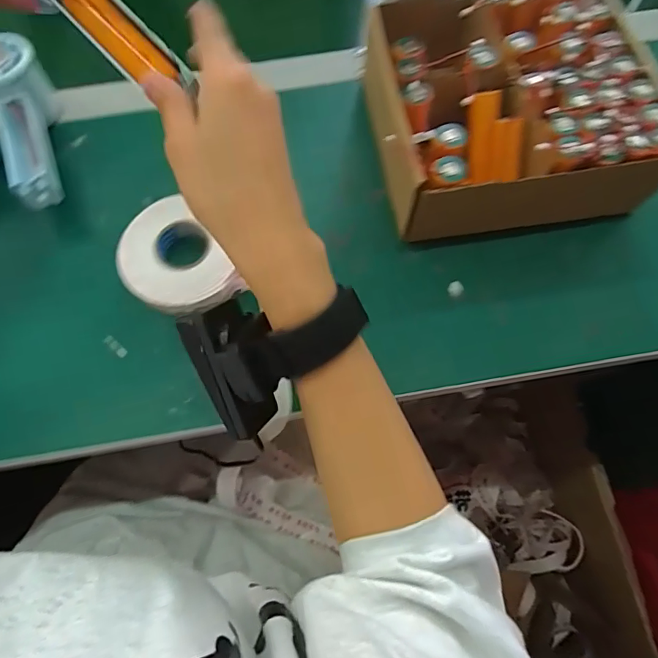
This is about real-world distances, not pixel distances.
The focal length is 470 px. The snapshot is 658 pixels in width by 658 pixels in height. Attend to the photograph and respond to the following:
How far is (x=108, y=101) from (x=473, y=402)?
69.7 centimetres

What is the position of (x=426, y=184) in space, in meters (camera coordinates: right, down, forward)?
(0.064, -0.096, 0.306)

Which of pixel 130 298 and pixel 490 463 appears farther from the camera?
pixel 490 463

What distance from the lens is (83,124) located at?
1.364 feet

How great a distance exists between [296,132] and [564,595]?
791 mm

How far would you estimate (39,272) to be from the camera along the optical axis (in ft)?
1.192

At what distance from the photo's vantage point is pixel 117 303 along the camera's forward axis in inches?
13.80

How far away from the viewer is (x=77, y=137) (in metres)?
0.410

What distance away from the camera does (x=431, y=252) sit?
1.227 feet

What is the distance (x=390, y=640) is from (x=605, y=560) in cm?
69.8

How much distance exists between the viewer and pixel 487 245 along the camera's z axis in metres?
0.374

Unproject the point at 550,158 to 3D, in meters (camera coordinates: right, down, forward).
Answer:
(0.150, -0.117, 0.318)

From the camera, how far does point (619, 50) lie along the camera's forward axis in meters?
0.343

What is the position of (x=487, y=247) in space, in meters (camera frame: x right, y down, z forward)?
(0.125, -0.065, 0.373)

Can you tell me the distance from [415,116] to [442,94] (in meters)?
0.026

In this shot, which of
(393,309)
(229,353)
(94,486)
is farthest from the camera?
(94,486)

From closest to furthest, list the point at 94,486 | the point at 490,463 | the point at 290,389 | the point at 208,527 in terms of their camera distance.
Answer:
the point at 290,389 < the point at 208,527 < the point at 94,486 < the point at 490,463

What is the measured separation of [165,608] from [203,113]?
220mm

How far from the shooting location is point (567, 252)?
0.374 metres

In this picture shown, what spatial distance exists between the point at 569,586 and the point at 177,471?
2.126ft

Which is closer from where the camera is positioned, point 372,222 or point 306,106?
point 372,222

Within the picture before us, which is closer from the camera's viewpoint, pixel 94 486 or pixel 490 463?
pixel 94 486

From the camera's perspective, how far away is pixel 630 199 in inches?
14.34
